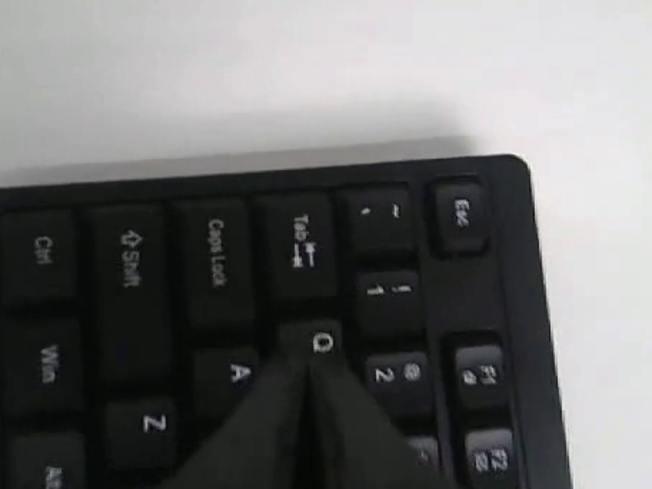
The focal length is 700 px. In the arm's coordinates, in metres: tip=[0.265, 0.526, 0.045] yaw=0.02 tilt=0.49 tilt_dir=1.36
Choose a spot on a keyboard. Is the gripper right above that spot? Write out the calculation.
Keyboard: at (106, 316)
Spot straight below the gripper: (273, 407)
Offset right in the picture ~ -0.039 m
Offset up in the picture ~ 0.021 m
Picture right, in the arm's axes = (cos(yaw), sin(yaw)) = (cos(0.02), sin(0.02)) = (1.000, 0.020)
Picture up, in the arm's axes = (-sin(yaw), cos(yaw)) = (-0.020, 1.000)
Move = offset right * picture right + offset up * picture up = -0.039 * (1.000, 0.020) + 0.021 * (-0.020, 1.000) = (-0.039, 0.020) m
New position = tip + move = (0.265, 0.526) + (-0.039, 0.020) = (0.226, 0.546) m
Distance to move = sqrt((-0.039)**2 + 0.020**2) = 0.044 m
Lined up (within 0.02 m)? 0.044 >= 0.02, so no
